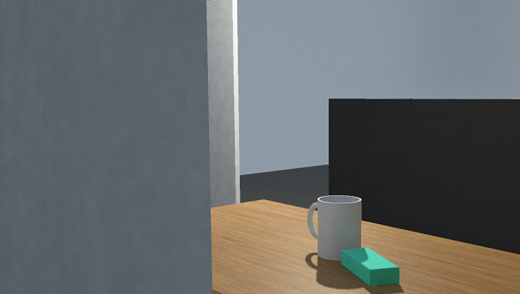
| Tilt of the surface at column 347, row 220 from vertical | 0° |
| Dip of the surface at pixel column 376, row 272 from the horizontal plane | 88° |
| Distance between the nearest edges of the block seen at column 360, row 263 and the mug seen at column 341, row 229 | 21 mm |
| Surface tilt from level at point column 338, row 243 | 90° |
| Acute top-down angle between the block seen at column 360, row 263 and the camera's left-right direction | 77° |
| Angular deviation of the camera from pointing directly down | 85° |
